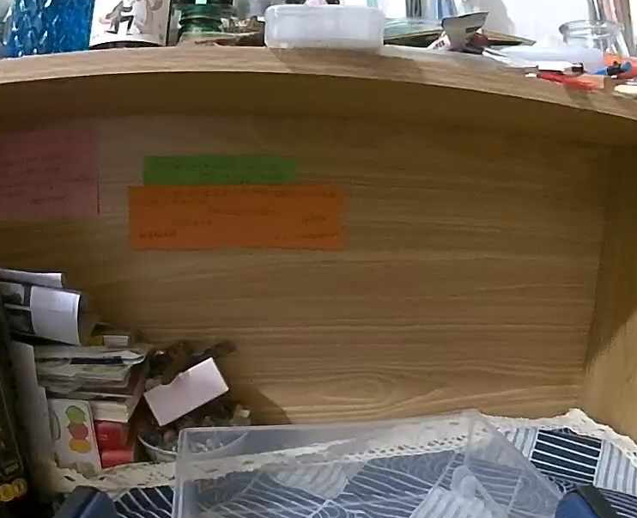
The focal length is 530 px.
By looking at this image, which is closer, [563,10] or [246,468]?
[246,468]

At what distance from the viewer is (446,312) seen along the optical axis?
1.832 feet

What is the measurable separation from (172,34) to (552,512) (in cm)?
41.5

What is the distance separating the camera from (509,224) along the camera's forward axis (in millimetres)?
552

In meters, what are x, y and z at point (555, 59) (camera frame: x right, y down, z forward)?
(0.170, -0.153, 0.342)

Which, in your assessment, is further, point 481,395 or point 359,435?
point 481,395

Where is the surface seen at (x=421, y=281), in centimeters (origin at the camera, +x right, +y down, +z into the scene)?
(10.7, 2.2, 54.8)

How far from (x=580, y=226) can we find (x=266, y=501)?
458mm

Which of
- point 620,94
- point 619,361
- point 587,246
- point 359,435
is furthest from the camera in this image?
point 587,246

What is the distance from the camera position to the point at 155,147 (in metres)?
0.483

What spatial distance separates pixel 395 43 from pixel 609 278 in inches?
15.87

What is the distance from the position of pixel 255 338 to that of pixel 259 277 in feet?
0.209

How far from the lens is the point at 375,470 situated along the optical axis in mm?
454

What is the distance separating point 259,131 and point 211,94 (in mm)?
129

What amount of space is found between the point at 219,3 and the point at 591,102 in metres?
0.271

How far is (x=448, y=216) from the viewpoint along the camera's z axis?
0.540 m

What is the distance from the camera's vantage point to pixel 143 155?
1.581 feet

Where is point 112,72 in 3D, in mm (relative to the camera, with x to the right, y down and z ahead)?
(-113, -106, 265)

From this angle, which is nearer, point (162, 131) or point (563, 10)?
point (162, 131)

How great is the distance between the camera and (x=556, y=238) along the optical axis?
1.849 ft

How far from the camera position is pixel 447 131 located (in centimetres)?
52.5

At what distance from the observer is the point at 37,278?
362 millimetres

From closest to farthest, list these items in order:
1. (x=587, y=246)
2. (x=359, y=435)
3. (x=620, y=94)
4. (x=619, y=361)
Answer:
(x=620, y=94) < (x=359, y=435) < (x=619, y=361) < (x=587, y=246)
